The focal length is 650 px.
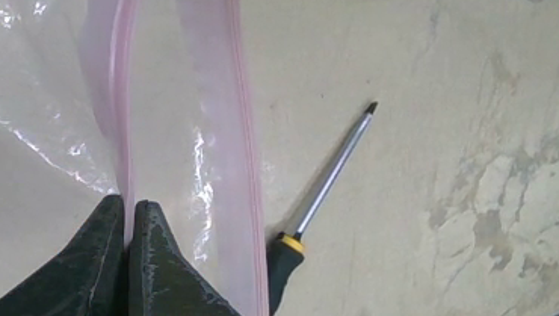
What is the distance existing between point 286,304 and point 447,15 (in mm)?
210

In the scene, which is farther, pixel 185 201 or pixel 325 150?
pixel 325 150

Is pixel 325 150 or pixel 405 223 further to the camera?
pixel 405 223

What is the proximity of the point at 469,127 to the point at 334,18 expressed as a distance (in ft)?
0.43

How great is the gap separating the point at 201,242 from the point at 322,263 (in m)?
0.11

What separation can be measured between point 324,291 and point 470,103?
0.521 ft

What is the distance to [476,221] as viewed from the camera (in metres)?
0.48

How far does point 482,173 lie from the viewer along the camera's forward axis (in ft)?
1.56

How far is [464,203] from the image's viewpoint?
0.47 meters

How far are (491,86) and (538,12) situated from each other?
0.208ft

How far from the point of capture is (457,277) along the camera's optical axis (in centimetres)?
48.1

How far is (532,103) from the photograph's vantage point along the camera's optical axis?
0.49 meters

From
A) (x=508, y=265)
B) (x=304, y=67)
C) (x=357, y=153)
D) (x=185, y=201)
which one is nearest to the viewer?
(x=185, y=201)

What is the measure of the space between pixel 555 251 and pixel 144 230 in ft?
1.54

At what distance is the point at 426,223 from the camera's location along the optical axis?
0.46m

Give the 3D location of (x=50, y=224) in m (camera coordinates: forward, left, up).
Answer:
(0.313, 0.113, -0.033)

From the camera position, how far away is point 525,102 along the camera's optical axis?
0.48 meters

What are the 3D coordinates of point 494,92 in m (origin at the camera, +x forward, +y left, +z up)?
(0.469, -0.142, 0.045)

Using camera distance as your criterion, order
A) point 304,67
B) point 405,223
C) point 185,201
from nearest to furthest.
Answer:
point 185,201, point 304,67, point 405,223

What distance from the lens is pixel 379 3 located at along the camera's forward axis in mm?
409

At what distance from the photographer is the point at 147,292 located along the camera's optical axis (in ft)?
0.29

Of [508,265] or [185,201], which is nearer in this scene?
[185,201]

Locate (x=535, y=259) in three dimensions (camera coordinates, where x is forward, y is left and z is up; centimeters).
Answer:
(51.6, -18.1, -7.1)
